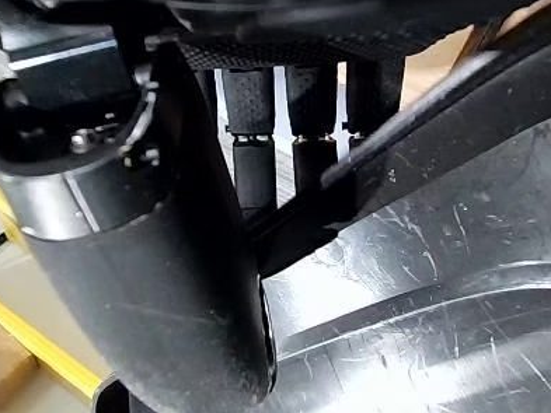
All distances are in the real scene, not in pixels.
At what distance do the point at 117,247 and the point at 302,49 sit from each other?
0.053 meters

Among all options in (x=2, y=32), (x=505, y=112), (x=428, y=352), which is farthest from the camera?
(x=428, y=352)

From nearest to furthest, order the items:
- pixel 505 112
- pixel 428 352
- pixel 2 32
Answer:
pixel 2 32
pixel 505 112
pixel 428 352

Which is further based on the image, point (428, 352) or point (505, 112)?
point (428, 352)

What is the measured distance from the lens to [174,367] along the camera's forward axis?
0.073 meters

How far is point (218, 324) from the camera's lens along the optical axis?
72 mm

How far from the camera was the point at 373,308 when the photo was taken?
0.367 feet

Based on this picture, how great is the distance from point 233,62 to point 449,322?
0.086m

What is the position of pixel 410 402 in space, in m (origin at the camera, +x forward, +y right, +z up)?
(0.130, 0.040, -0.058)

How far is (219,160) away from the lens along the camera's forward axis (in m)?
0.070

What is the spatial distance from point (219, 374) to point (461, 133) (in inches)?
2.64

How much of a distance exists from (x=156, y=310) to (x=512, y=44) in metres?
0.079

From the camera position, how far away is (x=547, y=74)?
3.22 inches

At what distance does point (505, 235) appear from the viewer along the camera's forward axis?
0.099m

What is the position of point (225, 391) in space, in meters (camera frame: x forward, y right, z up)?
(0.081, -0.010, -0.034)

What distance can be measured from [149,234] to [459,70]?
0.221 feet

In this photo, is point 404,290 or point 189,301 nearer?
point 189,301

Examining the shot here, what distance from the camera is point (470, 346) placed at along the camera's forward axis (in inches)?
4.66

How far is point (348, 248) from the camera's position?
10.0cm

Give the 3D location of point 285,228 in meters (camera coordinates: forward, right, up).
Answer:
(0.096, 0.002, -0.005)

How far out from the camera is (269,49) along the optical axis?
0.081 meters

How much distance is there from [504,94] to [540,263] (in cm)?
4.4
